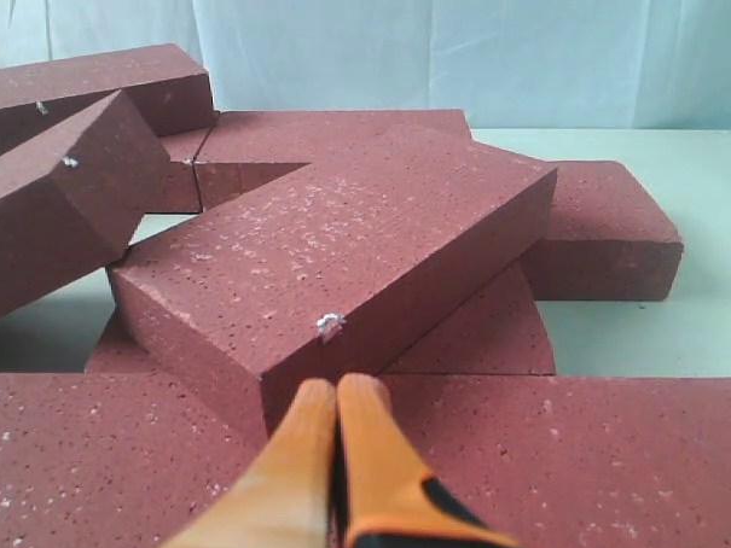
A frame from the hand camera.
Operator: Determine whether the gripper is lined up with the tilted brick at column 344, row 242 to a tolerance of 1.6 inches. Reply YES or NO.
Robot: YES.
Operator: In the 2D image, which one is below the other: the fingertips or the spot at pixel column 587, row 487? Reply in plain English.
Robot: In the 2D image, the spot at pixel column 587, row 487 is below the fingertips.
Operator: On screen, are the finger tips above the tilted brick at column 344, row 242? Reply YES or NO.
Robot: NO.
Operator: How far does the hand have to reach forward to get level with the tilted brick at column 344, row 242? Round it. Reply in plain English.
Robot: I'd say 7 inches.
